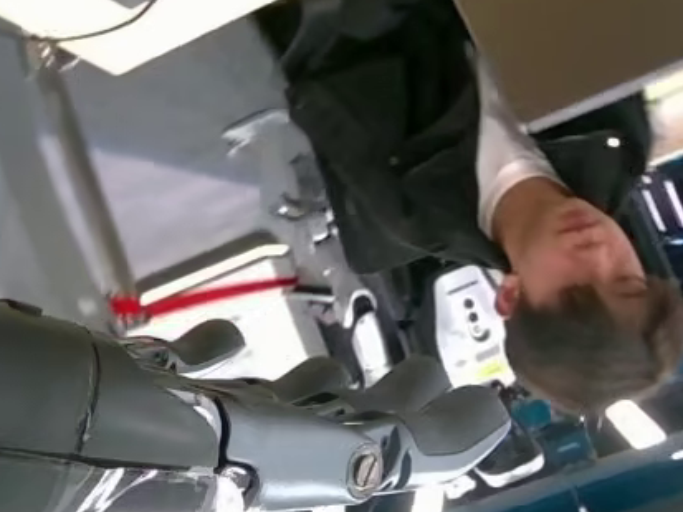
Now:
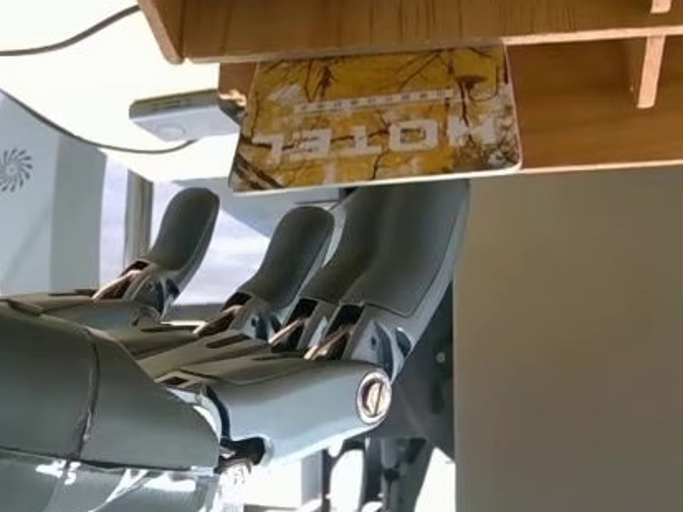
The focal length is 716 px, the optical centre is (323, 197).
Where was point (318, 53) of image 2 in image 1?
out of view
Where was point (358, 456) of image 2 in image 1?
[367, 322]
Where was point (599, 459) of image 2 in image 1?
[597, 44]
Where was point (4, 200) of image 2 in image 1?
out of view
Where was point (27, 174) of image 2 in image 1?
out of view
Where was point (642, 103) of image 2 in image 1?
out of view
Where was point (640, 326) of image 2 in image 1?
out of view
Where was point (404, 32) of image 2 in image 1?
out of view
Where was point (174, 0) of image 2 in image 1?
out of view
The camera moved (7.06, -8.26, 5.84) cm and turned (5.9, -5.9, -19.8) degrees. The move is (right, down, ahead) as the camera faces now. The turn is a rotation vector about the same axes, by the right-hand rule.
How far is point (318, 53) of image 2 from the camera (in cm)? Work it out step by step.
Match in image 1: out of view, so can't triangulate
Depth ≈ 15.8 cm
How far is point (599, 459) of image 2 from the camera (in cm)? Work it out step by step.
Match in image 1: (597, 44)
Lens distortion: small
Without the rotation = (597, 44) rotated by (-5.9, 5.9, 19.8) degrees = (706, 231)
Disparity in y = 231 - 459 = -228 px
Pixels from centre = 231 - 197 = 34 px
Depth = (focal length · move down - pixels from centre · move ahead) / disparity = (716 · (-8.26) - 34 · 5.84) / (-228) = (-5914.16 - 198.56) / (-228) = -6112.72 / (-228) = 26.8 cm
